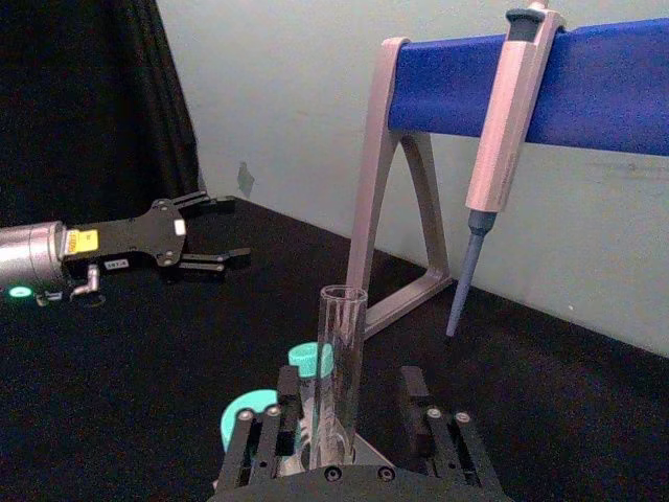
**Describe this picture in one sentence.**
A robot gripper's view of a black-covered table shows a clear glass tube, teal-capped containers, a pipette hanging on a stand with a blue crossbar, and another robot gripper on the left.

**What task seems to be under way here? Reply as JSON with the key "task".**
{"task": "handling a clear glass tube with a robot gripper in a lab-style setup"}

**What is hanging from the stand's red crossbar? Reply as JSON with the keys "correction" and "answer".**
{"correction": "the crossbar is blue, not red", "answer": "a pipette"}

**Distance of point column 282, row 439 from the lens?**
about 130 mm

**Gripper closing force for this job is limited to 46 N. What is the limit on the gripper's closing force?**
46 N

